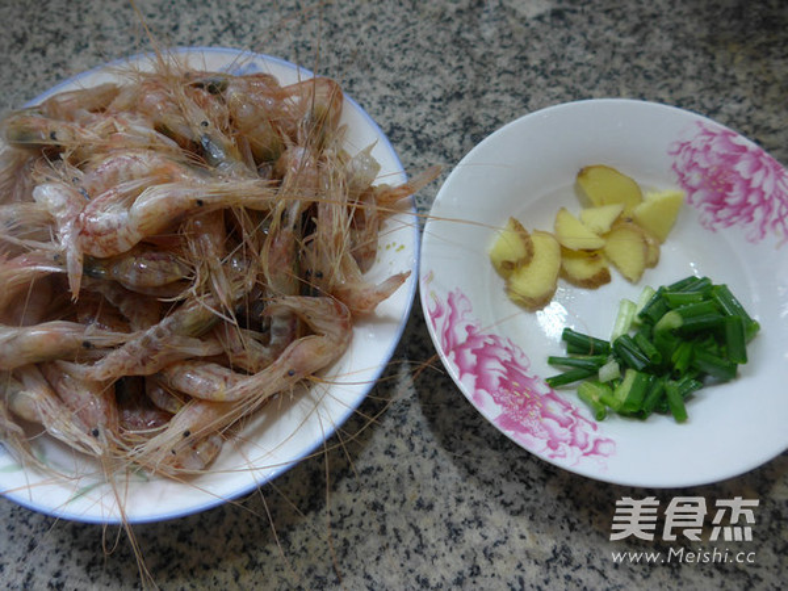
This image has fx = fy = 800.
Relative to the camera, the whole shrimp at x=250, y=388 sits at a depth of 321 millimeters.
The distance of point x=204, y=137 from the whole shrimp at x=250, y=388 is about 112 millimeters.
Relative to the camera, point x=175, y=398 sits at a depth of 332 millimeters.
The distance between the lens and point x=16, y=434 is 317 millimeters.
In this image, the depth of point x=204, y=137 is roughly 347 millimeters.
